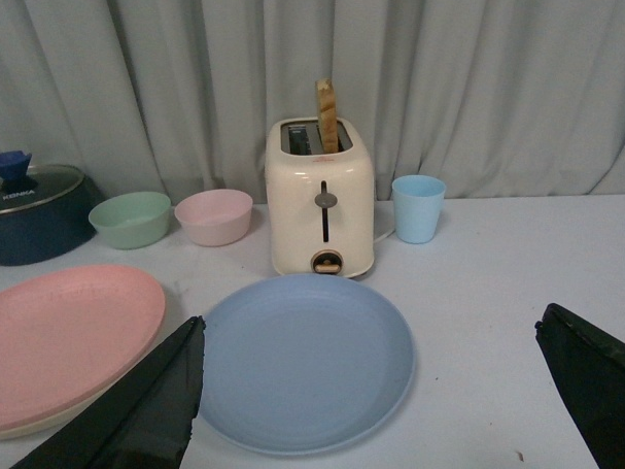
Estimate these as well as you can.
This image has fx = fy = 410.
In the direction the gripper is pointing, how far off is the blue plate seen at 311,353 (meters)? 0.229 meters
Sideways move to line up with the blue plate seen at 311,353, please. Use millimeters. 20 millimeters to the left
